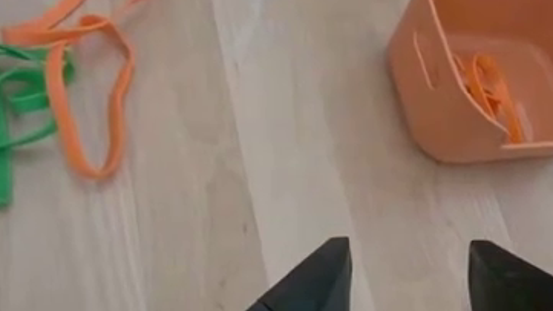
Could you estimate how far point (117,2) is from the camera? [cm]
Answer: 24.4 cm.
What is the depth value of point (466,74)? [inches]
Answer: 11.4 in.
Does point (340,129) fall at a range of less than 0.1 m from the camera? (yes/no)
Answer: No.
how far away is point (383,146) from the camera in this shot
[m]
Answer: 0.257 m.
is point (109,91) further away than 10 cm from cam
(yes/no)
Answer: Yes.
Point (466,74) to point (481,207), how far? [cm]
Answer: 8.4 cm.
